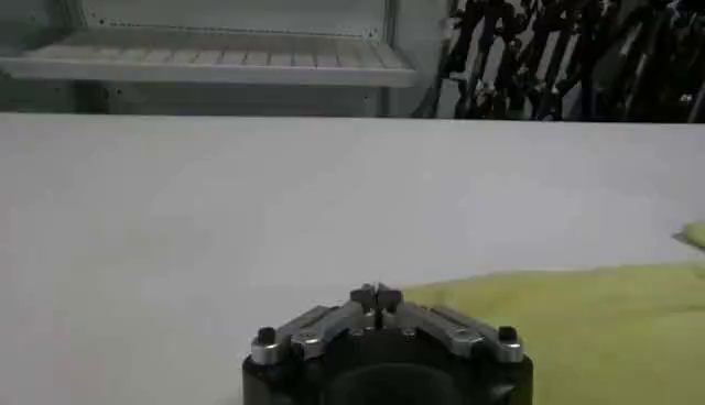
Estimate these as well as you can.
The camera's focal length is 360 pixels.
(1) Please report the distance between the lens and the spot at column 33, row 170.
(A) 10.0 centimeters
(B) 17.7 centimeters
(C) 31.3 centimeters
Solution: C
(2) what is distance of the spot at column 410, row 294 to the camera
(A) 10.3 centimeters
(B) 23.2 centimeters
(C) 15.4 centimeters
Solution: B
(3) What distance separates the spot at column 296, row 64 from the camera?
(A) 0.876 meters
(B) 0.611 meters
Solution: A
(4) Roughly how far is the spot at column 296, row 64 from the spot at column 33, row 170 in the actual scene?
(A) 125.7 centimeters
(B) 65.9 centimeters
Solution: B
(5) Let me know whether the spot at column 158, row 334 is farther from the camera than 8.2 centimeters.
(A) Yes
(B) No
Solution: A
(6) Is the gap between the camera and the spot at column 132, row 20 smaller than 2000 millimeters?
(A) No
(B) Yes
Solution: B
